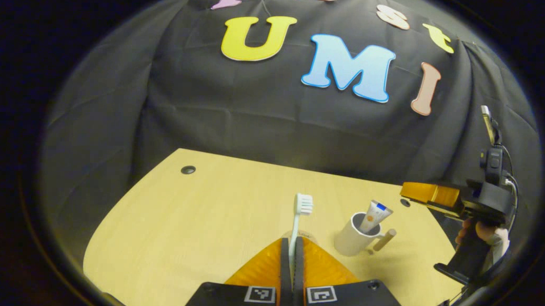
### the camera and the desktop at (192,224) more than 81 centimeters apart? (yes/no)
no

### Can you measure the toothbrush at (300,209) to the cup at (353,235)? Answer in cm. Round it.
24

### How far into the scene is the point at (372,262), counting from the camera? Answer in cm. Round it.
28

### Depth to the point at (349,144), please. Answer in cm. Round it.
74

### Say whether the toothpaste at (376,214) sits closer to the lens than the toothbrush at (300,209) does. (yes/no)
no

